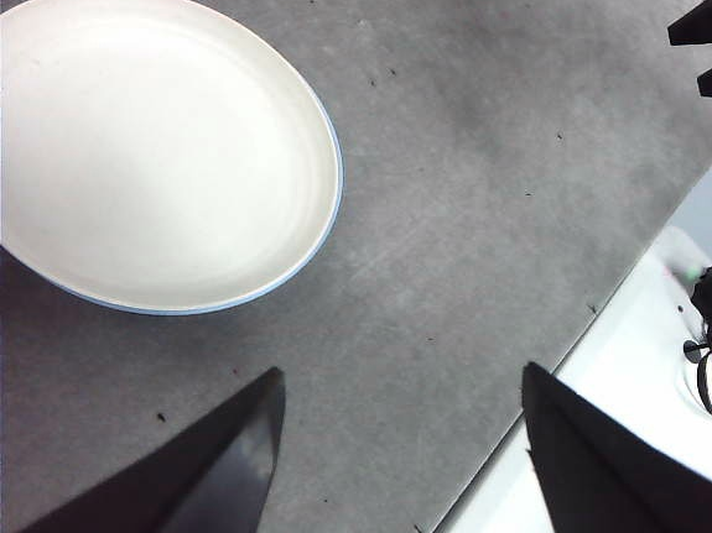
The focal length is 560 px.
How should the TCP move, along its own three axes, to reach the white plate at column 171, row 156?
Answer: Left 136 millimeters / up 6 millimeters / forward 219 millimeters
